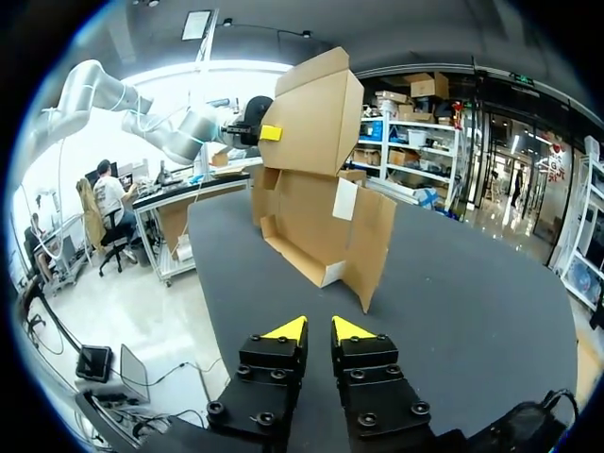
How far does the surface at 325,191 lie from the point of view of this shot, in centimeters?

28.5 cm

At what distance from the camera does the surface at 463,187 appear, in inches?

81.1 in

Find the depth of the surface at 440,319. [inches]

8.3 in

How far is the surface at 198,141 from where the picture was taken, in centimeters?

42.2 cm

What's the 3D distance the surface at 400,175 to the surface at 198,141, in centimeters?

312.0 cm

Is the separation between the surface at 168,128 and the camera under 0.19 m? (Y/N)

N

